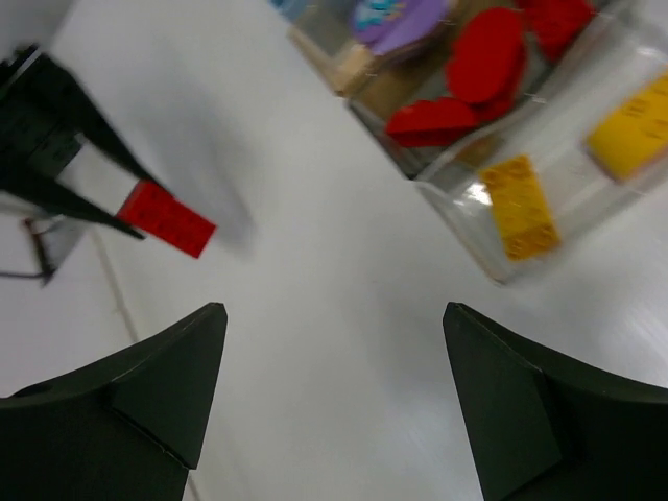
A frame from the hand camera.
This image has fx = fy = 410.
### How far is the surface at 312,195 from where the picture was taken? No need to be exact.
36 cm.

### The surface at 108,201 nearer to the lens than the surface at 474,373? Write 1 for yes and 0 for no.
0

### Say the depth of the surface at 515,314. No need to be exact.
27 cm.

### Depth of the surface at 254,429 from the viewer? No need to be exact.
37 cm.

### Given the surface at 308,350 and the surface at 571,367, return the one closer to the camera.
The surface at 571,367.

### Next, the distance between the surface at 474,373 and the surface at 515,314. No need to be exact.
17 cm.

